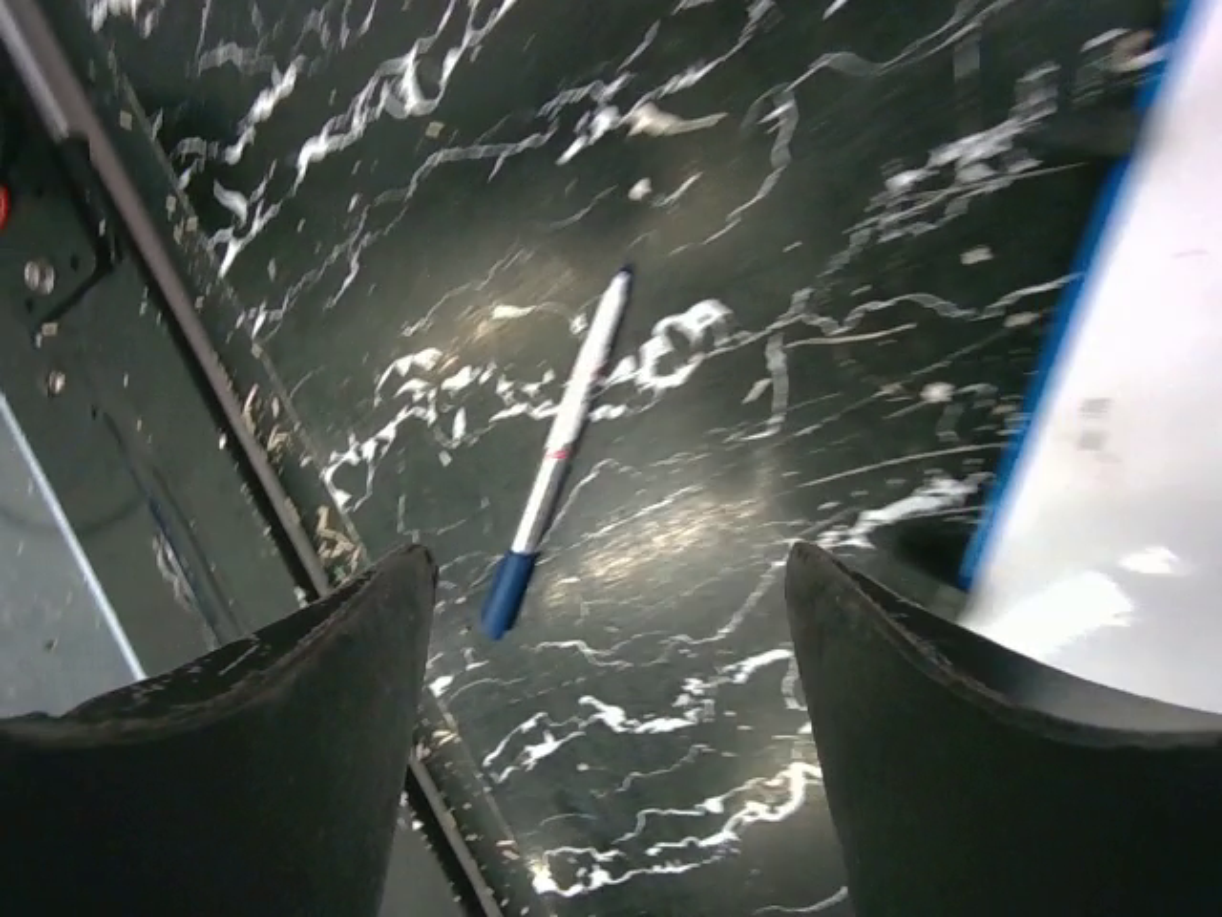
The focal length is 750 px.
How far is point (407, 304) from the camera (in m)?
0.331
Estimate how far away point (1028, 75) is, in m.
0.248
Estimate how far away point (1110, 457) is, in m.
0.220
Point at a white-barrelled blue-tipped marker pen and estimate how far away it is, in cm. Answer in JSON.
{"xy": [510, 581], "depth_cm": 32.7}
